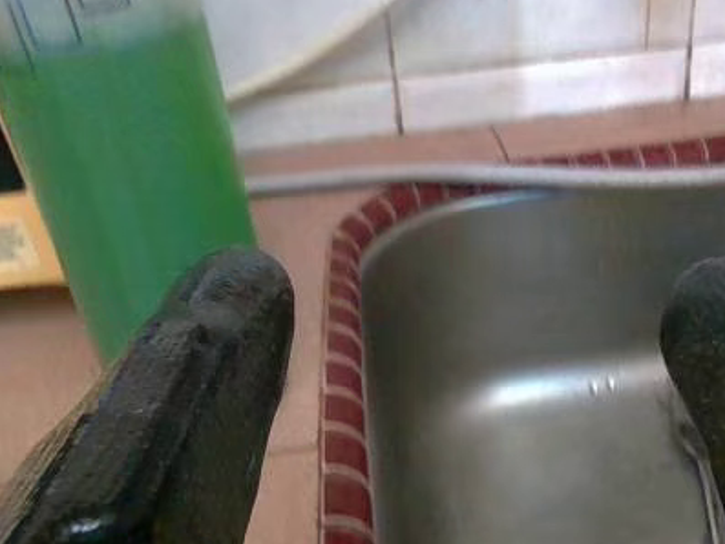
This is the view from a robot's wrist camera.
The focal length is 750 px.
### Pixel [262, 261] closer than 8 in to the lens?
Yes

### Quick one: depth of pixel [473, 254], in inches? Digits only.
15.7

### Estimate how far from the lens pixel [612, 521] is. Report lengths in inches. Digits only.
15.3

